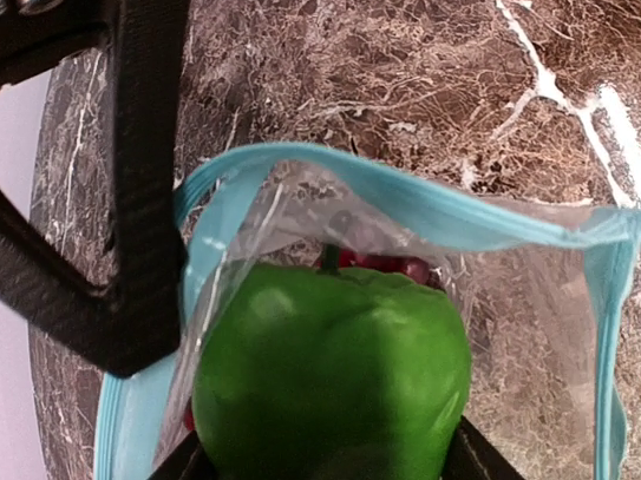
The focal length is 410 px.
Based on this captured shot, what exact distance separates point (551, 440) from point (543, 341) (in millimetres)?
50

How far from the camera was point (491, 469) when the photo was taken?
67mm

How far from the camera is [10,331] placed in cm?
42.7

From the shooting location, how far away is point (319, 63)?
25.2cm

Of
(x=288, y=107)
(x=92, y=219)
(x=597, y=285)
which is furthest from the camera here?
(x=92, y=219)

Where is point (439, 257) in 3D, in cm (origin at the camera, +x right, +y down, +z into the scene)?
(6.0, 0.9, 19.8)

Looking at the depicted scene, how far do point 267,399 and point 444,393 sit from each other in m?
0.037

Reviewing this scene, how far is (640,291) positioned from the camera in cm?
14.7

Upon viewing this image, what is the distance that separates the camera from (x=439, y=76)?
0.210 metres

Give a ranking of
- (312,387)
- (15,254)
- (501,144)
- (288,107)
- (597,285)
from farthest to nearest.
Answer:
(288,107), (501,144), (597,285), (312,387), (15,254)

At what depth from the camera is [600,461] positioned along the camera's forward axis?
14.2 centimetres

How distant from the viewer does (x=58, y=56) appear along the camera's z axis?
5.6 cm

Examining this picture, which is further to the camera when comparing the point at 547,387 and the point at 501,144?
the point at 501,144

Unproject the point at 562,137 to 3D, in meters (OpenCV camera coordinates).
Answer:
(0.121, -0.050, 0.173)

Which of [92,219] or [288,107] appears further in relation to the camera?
[92,219]

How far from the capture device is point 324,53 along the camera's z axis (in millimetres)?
251

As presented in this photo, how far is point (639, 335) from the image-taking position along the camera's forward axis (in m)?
0.144

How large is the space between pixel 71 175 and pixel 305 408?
1.467ft

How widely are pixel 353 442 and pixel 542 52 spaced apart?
21.1 cm

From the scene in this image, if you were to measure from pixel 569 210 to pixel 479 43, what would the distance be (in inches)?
4.22

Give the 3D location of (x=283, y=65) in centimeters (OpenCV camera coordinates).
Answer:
(-2.6, -12.3, 26.7)

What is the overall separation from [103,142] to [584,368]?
44.4 cm
